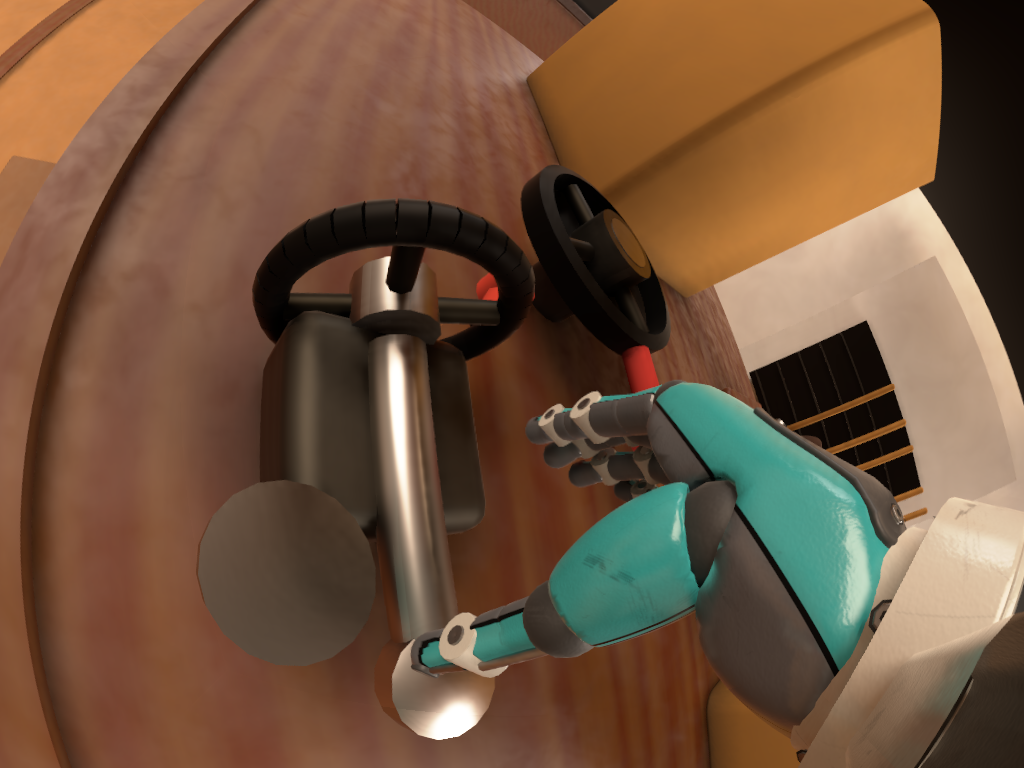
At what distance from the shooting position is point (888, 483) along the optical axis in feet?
5.606

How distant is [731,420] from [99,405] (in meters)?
0.215

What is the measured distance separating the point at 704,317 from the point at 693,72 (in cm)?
54.5

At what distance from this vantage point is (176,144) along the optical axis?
169mm

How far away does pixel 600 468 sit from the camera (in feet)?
0.434

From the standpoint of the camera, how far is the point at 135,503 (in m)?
0.117

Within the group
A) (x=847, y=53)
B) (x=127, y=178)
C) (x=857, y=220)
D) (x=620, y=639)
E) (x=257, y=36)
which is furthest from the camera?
(x=857, y=220)

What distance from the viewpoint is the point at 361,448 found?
0.467ft

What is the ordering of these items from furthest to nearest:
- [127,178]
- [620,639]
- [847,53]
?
[847,53], [127,178], [620,639]

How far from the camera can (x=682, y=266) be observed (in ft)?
2.167

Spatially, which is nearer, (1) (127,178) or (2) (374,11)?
(1) (127,178)

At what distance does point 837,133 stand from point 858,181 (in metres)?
0.141

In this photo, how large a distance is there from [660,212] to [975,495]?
2.781 metres

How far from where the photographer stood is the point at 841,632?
0.094ft

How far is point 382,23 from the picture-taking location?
1.282 ft

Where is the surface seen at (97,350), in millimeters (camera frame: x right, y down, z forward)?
(-181, -15, 120)

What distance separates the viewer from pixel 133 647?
0.092m

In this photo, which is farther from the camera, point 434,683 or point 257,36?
point 257,36

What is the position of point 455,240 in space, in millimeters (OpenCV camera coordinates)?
(-19, -47, 133)

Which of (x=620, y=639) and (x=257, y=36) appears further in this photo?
(x=257, y=36)

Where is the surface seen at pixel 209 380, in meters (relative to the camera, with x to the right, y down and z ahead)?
(-0.138, -0.002, 0.159)

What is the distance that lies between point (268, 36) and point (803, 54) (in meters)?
0.561

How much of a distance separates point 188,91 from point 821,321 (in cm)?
306.4
